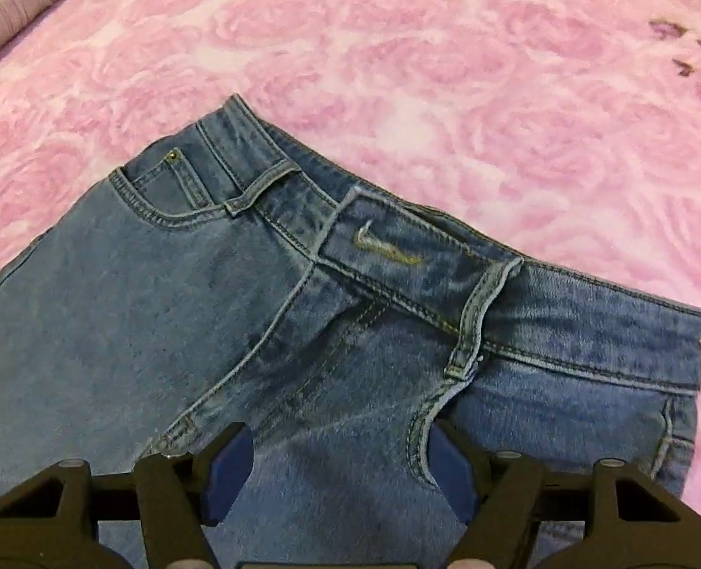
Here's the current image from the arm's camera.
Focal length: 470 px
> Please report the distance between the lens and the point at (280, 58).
~36.7 cm.
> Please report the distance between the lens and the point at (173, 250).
~26.1 cm.
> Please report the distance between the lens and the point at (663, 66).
~31.3 cm.
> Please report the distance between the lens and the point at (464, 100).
~31.2 cm.
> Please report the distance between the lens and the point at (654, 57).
~31.9 cm.
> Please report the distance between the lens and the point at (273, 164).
~28.0 cm.
